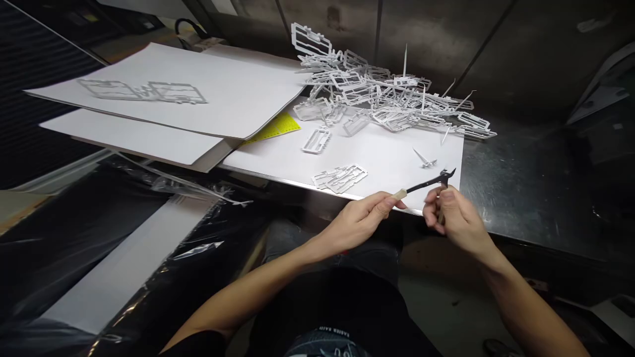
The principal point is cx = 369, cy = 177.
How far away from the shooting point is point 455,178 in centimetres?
35.0

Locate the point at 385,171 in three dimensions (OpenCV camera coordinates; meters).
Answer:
(0.035, -0.018, 0.337)

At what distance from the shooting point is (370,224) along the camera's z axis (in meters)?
0.197

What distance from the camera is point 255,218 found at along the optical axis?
0.463 metres

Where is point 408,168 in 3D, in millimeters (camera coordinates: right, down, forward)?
(87, -28, 345)

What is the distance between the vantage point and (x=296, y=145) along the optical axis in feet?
1.177

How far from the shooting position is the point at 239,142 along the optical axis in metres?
0.350

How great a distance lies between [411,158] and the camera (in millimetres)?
361

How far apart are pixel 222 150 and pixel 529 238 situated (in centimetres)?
64.7

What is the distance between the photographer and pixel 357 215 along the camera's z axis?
0.660 feet

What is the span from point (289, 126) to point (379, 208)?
1.144ft

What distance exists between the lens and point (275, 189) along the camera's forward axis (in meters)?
1.104

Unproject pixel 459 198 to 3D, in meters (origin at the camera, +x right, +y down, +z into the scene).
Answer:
(0.122, 0.035, 0.213)

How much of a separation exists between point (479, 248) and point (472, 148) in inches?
12.61

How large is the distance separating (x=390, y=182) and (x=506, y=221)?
0.249m

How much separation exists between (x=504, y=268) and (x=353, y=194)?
0.825 feet

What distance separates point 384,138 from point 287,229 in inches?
19.49

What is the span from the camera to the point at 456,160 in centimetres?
37.0
